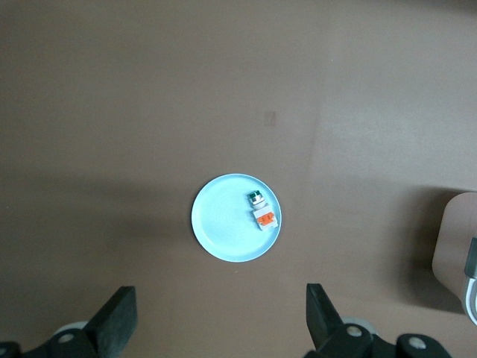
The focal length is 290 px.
How much reach is still needed along the approach axis to get level with the light blue plate at x=226, y=227? Use metres. Roughly is fine.
Answer:
about 0.44m
